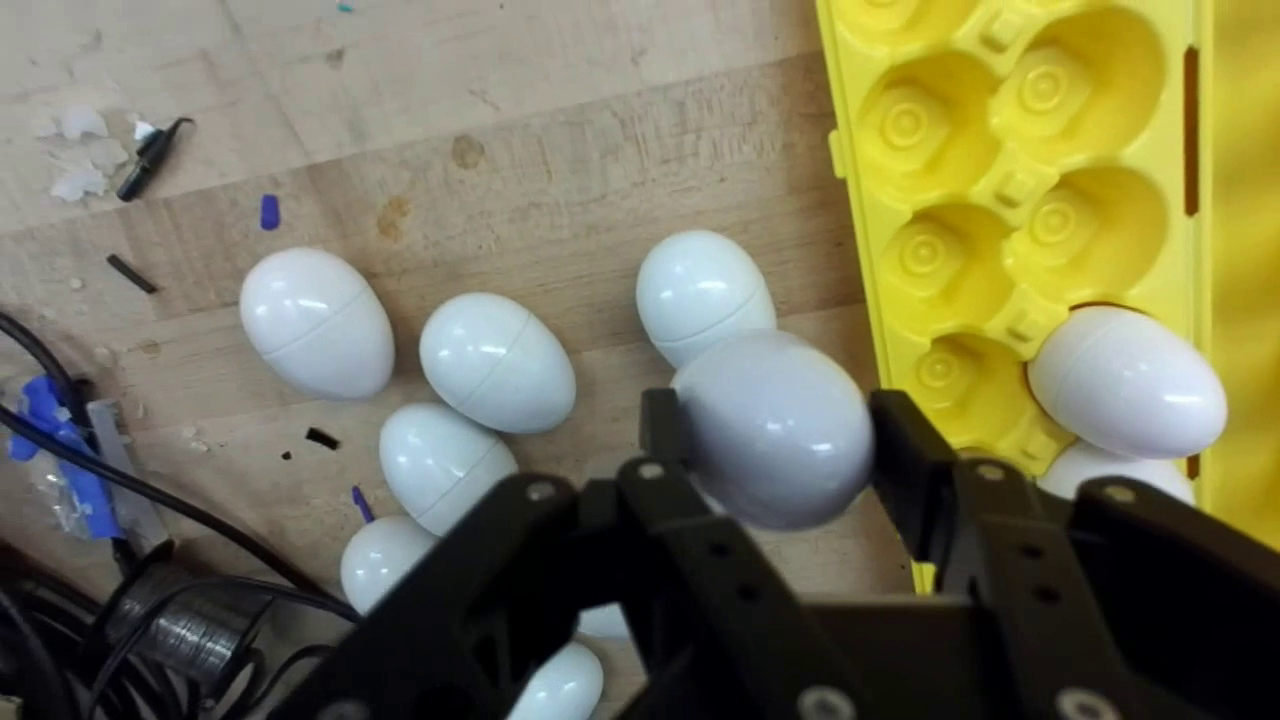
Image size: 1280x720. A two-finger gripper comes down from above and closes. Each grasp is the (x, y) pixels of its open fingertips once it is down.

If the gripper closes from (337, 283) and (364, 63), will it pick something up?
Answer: No

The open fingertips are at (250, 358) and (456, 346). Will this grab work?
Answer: No

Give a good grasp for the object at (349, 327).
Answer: [[328, 406], [352, 216]]

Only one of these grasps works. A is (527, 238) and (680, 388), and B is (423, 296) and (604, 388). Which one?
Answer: B

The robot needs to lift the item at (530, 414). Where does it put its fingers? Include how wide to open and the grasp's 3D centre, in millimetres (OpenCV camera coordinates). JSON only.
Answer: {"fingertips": [[460, 419], [564, 274]], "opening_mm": 76, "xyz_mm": [-52, -5, 286]}

